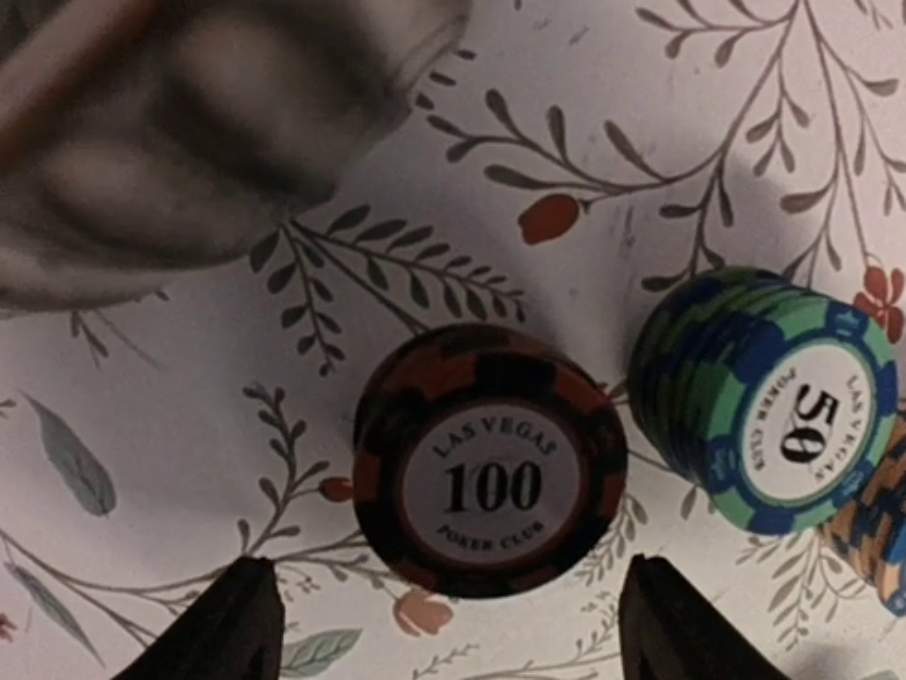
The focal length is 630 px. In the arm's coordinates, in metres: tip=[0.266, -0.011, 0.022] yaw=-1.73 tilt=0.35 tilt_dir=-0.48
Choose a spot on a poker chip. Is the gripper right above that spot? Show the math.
Poker chip: at (490, 460)
Going straight down, the gripper lands at: (451, 590)
Error right in the image ~ 0.004 m
Error up in the image ~ 0.026 m
Image right, in the arm's axes = (cos(yaw), sin(yaw)) = (cos(-1.73), sin(-1.73)) = (-0.159, -0.987)
Image up, in the arm's axes = (-sin(yaw), cos(yaw)) = (0.987, -0.159)
Move = error right * image right + error up * image up = 0.004 * (-0.159, -0.987) + 0.026 * (0.987, -0.159) = (0.025, -0.008) m
Target = tip + move = (0.266, -0.011) + (0.025, -0.008) = (0.291, -0.019) m
Distance to move = sqrt(0.025**2 + (-0.008)**2) = 0.026 m
Lined up (within 0.02 m)? 0.026 >= 0.02, so no
